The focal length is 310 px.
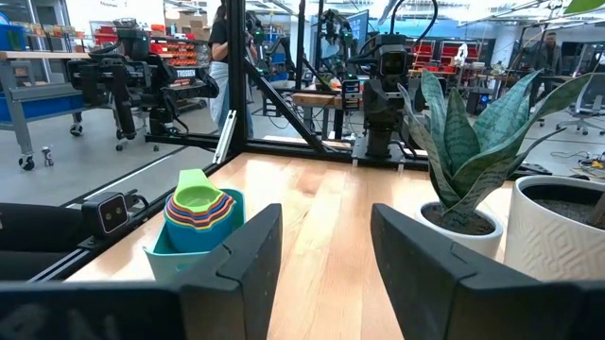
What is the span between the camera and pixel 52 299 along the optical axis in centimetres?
3.2

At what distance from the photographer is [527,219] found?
0.259 metres

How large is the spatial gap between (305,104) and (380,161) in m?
1.516

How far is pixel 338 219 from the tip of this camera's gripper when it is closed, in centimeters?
40.0

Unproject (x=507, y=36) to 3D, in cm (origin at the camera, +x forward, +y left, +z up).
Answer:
(476.2, -327.9, 212.1)

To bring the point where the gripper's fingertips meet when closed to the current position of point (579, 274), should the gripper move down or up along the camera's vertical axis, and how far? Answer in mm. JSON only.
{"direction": "down", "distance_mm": 62}

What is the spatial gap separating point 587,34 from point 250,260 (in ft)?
20.119

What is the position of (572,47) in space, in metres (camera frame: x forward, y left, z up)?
(4.321, -3.909, 1.759)

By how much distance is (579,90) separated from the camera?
9.75 inches

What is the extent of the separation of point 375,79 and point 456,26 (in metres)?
5.416

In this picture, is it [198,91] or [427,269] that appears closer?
[427,269]

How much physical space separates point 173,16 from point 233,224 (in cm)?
524.4

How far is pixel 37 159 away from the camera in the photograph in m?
2.973

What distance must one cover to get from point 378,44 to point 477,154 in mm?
395

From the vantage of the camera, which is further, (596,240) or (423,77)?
(423,77)

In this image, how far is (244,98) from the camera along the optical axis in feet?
2.642

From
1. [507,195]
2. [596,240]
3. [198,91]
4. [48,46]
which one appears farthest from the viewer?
[48,46]

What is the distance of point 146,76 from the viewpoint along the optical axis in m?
0.721

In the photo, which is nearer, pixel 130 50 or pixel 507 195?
pixel 507 195

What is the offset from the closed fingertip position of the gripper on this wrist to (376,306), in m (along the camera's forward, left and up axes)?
(0.213, -0.071, -0.127)

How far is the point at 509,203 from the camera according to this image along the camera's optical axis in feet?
1.919

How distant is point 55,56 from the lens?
2.976 meters

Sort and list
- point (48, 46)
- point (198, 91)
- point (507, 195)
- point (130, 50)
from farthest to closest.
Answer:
point (48, 46)
point (198, 91)
point (130, 50)
point (507, 195)

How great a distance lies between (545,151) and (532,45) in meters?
1.632

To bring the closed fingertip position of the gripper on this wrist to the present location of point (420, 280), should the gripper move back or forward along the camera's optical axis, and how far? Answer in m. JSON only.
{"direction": "back", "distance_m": 0.036}

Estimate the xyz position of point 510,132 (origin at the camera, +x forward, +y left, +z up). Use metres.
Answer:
(0.321, -0.225, 0.040)

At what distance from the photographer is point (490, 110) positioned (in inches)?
13.57
